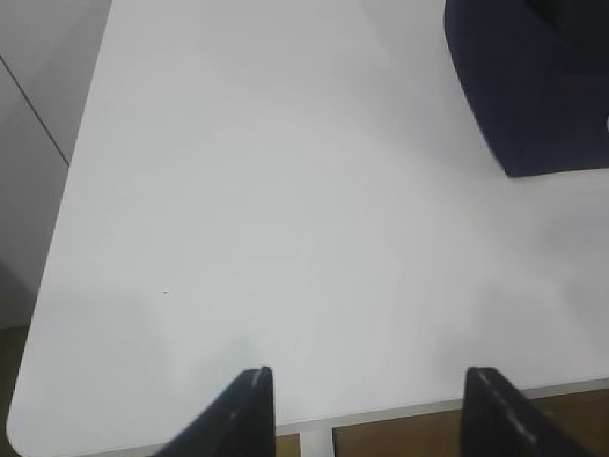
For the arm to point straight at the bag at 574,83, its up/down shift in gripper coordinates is 46mm up.
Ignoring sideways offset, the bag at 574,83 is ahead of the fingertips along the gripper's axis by 278mm.
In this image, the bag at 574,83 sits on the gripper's right.
